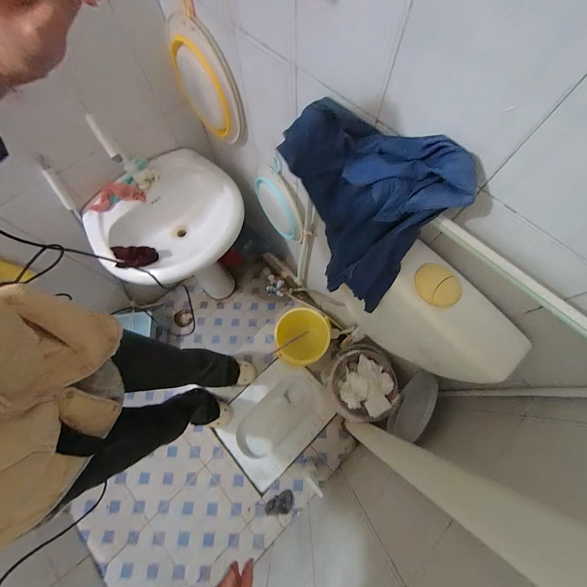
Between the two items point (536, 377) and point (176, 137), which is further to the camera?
point (176, 137)

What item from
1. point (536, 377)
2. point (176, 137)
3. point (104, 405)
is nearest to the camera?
point (104, 405)

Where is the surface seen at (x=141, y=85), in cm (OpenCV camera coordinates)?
(-48.2, -66.3, 80.3)

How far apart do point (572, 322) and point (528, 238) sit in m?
0.13

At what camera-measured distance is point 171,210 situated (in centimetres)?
94.5

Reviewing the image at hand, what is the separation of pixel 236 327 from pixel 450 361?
45.17 inches

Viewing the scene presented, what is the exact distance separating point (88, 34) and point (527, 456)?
56.35 inches

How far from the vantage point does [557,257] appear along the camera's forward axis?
13.64 inches

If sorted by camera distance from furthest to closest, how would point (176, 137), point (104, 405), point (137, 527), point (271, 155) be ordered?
point (137, 527), point (176, 137), point (271, 155), point (104, 405)

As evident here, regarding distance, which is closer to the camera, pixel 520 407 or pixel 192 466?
pixel 520 407

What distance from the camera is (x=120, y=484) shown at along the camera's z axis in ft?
3.40

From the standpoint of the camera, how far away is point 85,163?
2.510ft

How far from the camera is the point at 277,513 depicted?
101.4cm

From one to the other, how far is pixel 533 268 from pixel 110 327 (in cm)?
71.5

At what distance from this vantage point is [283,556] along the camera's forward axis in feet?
3.20

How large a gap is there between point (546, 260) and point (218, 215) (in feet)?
3.01

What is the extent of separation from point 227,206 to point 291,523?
1372 mm

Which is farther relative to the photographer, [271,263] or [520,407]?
[271,263]

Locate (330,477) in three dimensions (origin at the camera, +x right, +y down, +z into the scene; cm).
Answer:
(15.7, 77.6, 106.8)

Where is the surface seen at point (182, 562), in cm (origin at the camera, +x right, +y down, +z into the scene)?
(-42.7, 103.8, 97.5)

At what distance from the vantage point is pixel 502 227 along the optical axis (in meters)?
0.38

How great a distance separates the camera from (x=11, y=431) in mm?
204

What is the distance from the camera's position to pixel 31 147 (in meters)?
0.69
